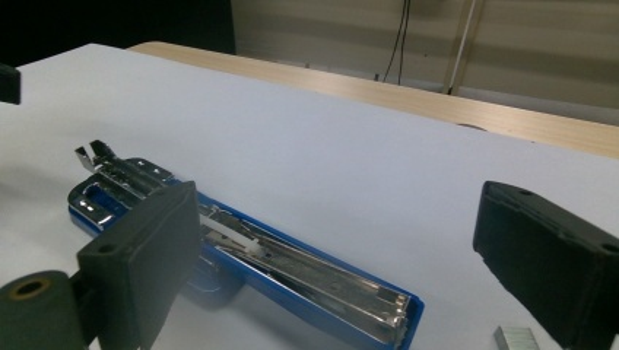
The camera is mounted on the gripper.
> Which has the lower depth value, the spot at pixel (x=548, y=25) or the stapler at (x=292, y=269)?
I'd say the stapler at (x=292, y=269).
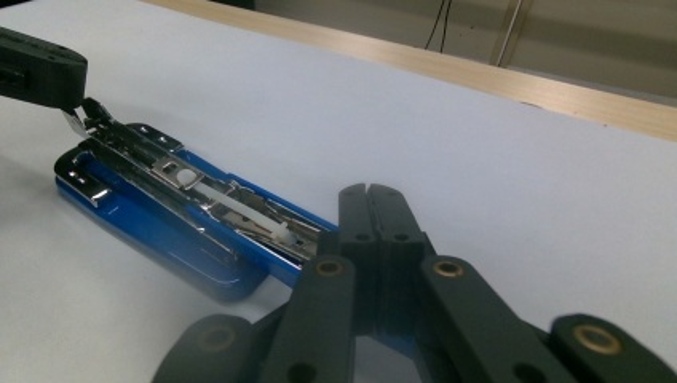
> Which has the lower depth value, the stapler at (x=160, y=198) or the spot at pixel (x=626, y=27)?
I'd say the stapler at (x=160, y=198).
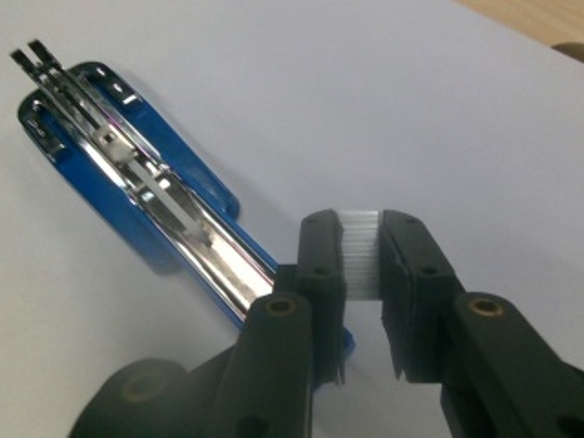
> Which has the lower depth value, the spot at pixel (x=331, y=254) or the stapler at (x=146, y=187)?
I'd say the spot at pixel (x=331, y=254).
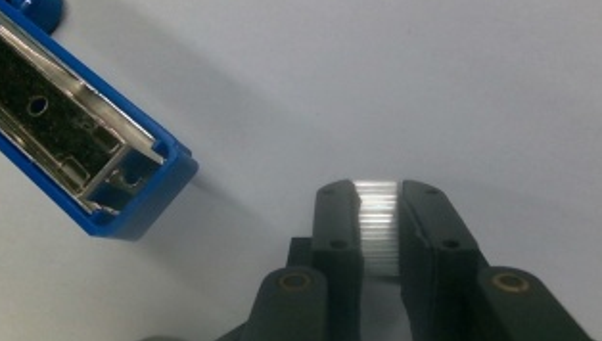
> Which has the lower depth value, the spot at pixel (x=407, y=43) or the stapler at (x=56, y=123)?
I'd say the stapler at (x=56, y=123).
